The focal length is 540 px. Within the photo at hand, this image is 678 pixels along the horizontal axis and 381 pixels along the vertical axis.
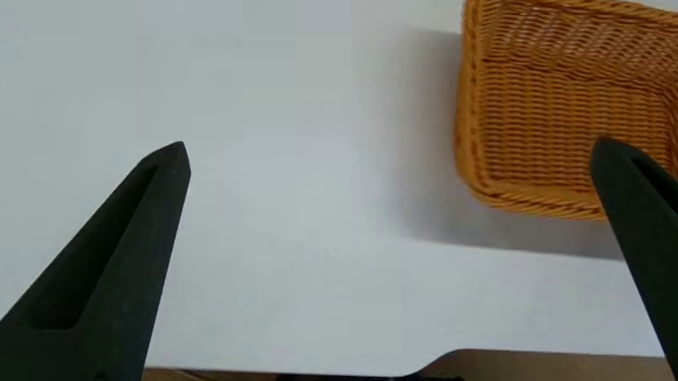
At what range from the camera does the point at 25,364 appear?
2.74 inches

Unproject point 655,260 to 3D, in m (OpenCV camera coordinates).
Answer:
(0.058, 0.013, 0.097)

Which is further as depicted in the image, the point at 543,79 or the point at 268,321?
the point at 543,79

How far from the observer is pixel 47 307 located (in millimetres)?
80

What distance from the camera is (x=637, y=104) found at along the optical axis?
524 mm

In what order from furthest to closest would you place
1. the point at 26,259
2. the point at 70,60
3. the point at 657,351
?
the point at 657,351
the point at 70,60
the point at 26,259

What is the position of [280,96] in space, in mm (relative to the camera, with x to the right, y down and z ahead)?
(-50, -82, 467)

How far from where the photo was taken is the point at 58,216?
412mm

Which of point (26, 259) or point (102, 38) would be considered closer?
point (26, 259)

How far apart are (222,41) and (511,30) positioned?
0.25m

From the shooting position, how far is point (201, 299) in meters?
0.42

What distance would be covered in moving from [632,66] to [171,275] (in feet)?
1.50

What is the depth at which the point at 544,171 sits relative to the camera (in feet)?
1.62

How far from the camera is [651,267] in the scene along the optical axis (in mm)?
99

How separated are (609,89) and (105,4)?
472 mm

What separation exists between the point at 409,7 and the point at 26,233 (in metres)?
0.38

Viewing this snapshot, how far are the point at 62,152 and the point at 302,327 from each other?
0.23m

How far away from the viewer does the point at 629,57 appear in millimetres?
492

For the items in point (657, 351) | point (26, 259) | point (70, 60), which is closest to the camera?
point (26, 259)

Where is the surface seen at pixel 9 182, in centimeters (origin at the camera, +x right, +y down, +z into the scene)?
(-24.6, -0.6, 41.0)

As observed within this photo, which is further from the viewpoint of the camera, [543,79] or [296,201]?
[543,79]

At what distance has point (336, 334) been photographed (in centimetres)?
43.7

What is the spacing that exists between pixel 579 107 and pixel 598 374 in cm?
93.7
